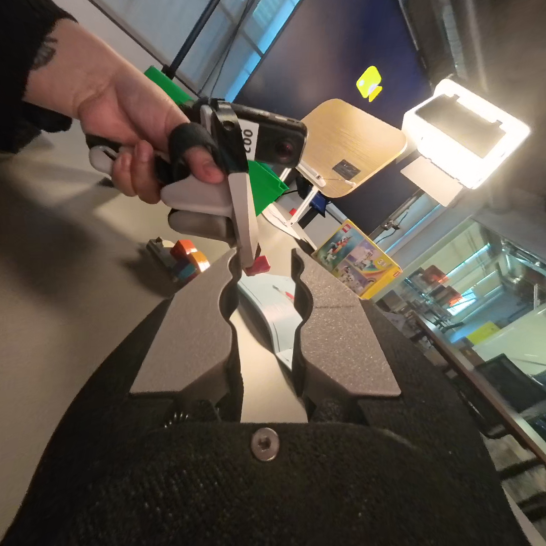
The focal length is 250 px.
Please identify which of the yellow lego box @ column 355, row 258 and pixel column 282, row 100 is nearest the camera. The yellow lego box @ column 355, row 258.
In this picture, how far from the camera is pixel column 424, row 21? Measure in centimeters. 135.2 centimeters.
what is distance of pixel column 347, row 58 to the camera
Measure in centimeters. 144.6 centimeters.
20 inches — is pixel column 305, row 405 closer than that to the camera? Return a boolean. True
